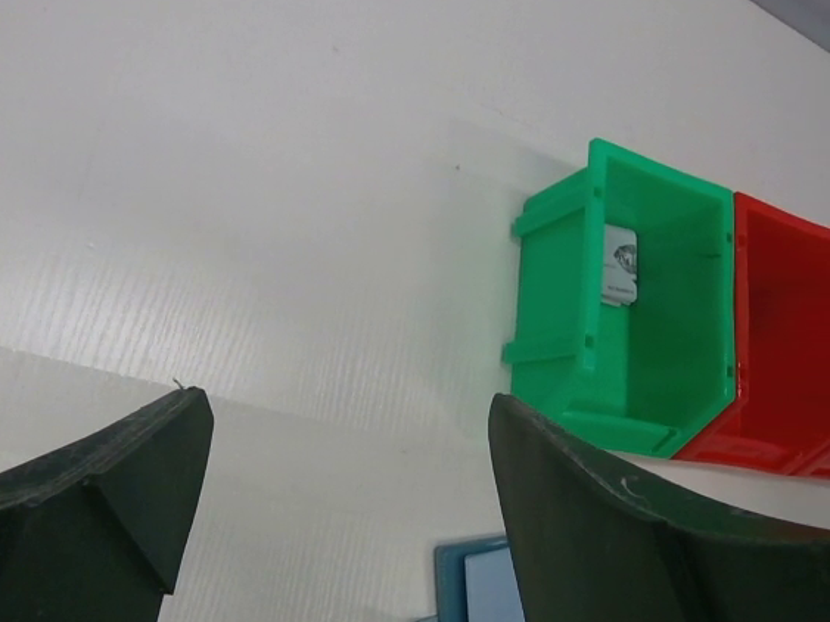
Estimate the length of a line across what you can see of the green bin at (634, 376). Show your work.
True size ≈ 13.2 cm
Edges: (519, 291), (732, 306)
Size in the image = √((732 - 519)² + (306 - 291)²) = 214 px
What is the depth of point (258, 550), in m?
0.311
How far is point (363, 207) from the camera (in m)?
0.364
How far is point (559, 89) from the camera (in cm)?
44.0
